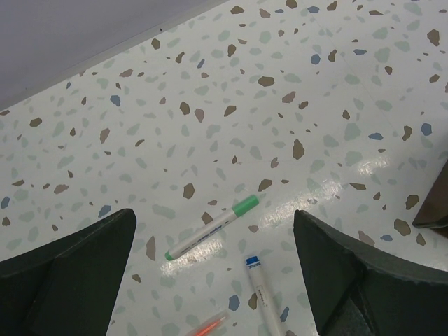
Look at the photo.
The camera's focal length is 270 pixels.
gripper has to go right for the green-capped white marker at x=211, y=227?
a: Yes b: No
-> b
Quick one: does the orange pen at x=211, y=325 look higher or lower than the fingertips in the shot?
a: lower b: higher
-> a
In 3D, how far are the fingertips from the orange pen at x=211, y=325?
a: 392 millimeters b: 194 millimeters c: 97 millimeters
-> b
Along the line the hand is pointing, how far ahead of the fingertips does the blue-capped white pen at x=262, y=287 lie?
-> 15 millimeters.
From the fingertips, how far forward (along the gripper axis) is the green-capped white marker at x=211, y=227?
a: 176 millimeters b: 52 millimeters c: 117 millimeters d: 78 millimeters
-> d
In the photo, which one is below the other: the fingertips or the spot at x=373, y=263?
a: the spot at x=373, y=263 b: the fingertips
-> a
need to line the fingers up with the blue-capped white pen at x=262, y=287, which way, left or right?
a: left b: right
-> b
